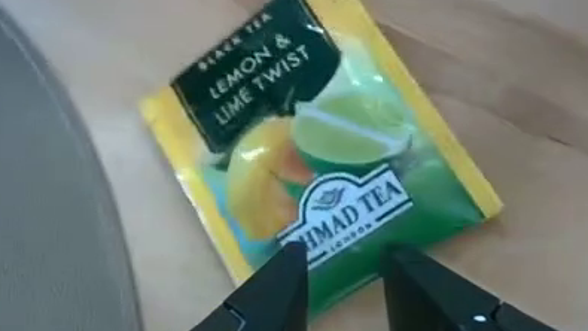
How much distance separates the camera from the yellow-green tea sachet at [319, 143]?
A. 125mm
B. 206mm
A
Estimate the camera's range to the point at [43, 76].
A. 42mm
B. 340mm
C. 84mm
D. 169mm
D
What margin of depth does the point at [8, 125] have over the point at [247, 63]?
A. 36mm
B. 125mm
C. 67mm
A
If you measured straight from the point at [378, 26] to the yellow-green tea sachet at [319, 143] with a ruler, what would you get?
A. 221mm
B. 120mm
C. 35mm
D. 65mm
C
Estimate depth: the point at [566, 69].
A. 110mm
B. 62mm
A
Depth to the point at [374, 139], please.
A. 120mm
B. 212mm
A
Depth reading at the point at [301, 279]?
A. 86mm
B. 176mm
A
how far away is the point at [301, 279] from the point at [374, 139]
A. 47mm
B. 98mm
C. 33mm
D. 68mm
A
